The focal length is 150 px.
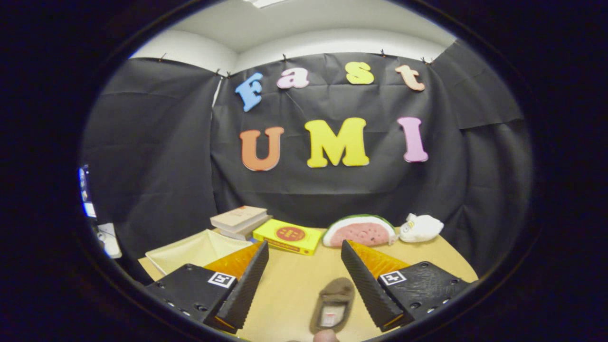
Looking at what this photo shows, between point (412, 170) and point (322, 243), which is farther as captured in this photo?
point (412, 170)

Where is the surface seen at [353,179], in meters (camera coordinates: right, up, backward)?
(0.252, -0.039, -0.831)

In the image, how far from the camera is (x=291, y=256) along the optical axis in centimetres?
48.5

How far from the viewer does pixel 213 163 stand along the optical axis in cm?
106.1

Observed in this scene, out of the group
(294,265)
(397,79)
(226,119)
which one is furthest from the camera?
(226,119)

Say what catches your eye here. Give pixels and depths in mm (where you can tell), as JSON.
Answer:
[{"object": "yellow book", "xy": [287, 236], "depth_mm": 569}, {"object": "white plush", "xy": [420, 227], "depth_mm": 455}, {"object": "brown shoe", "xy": [333, 305]}, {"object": "watermelon plush", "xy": [361, 231], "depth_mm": 522}, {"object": "counter", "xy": [289, 280], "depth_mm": 336}, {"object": "pale storage box", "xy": [197, 249], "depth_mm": 324}]

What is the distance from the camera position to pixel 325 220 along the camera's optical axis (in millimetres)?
870

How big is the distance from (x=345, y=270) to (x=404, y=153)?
747mm

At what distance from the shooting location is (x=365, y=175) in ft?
2.664

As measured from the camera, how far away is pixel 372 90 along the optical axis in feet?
2.521

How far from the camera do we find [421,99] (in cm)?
66.5

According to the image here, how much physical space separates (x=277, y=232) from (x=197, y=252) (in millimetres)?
358

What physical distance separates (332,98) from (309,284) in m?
1.046

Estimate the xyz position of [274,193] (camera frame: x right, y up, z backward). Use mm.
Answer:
(-218, -146, -954)

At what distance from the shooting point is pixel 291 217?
927mm

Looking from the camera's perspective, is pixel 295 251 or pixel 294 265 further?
pixel 295 251

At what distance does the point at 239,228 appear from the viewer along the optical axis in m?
0.594

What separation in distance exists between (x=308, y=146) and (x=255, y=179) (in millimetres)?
443
